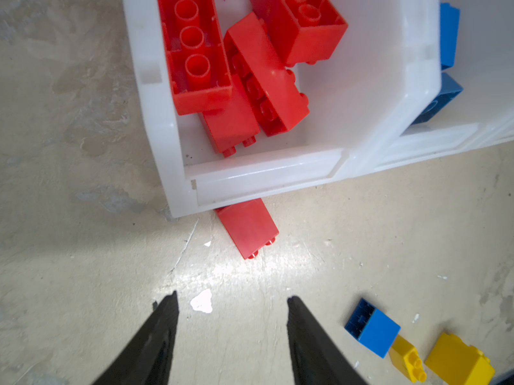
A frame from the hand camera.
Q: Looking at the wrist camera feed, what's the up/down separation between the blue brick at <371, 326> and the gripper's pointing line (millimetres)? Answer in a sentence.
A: You need 100 millimeters down.
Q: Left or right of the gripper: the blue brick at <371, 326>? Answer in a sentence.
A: It's right for the blue brick at <371, 326>.
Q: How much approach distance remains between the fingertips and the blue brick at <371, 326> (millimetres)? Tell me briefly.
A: 54 millimeters from the fingertips.
